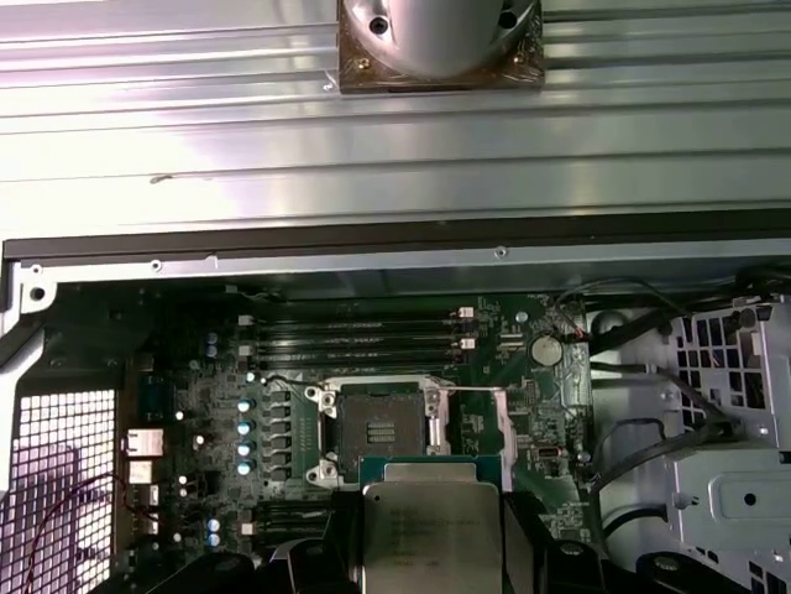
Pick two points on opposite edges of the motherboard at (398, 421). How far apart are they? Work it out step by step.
True size ≈ 29.1 cm
Opposite edges: (146, 429), (591, 415)
Apparent size = sqrt((591 - 146)^2 + (429 - 415)^2) = 445 px
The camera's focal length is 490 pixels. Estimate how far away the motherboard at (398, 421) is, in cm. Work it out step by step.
Distance = focal length * true size / apparent size = 490 * 29.1 / 445 = 32.0 cm
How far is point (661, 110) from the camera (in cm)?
37.6
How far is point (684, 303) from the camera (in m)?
0.326
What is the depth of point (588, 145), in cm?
37.4
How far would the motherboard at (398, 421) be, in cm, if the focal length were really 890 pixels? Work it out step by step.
Distance = focal length * true size / apparent size = 890 * 29.1 / 445 = 58.2 cm
